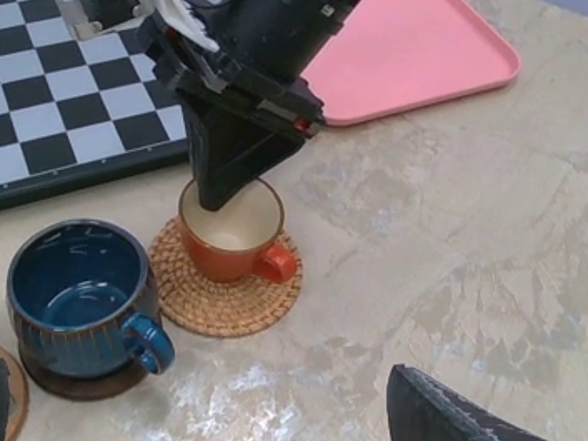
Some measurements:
[request] will need to grip the dark blue cup, how wide is it
[1] 5.3 cm
[2] 11.7 cm
[3] 7.9 cm
[reply] 3
[request] How far from the camera would you say the dark blue cup is?
[1] 28.6 cm
[2] 41.2 cm
[3] 59.2 cm
[4] 85.1 cm
[reply] 2
[request] Tell me how far into the scene the dark brown coaster at (94, 390) sits, measured from the camera.
[1] 38.6 cm
[2] 19.7 cm
[reply] 1
